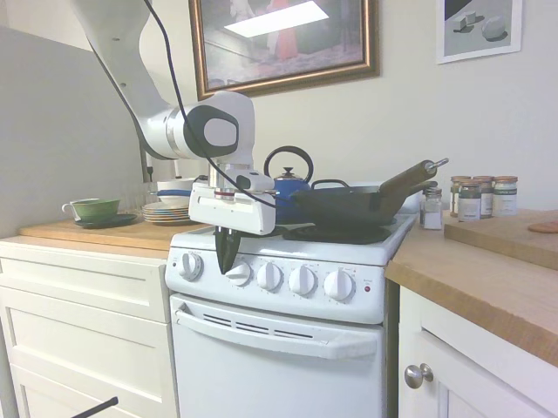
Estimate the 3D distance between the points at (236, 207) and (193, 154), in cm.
13.8
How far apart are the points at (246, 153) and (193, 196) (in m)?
0.15
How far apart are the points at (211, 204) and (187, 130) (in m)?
0.19
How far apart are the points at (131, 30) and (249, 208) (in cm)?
32.8
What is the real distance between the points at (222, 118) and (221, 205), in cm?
17.9
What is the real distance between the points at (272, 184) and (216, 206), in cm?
12.2
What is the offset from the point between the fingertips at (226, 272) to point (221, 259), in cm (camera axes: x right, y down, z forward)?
-0.9, -2.8, -1.0
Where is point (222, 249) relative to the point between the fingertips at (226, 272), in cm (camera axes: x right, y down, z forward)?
-0.5, -4.8, -1.5
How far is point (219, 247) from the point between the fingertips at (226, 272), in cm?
5.3
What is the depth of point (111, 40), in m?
0.48
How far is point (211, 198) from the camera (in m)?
0.69
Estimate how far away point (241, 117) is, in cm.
61.9
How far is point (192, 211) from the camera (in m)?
0.72
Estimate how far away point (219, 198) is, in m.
0.67
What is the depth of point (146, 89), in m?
0.59
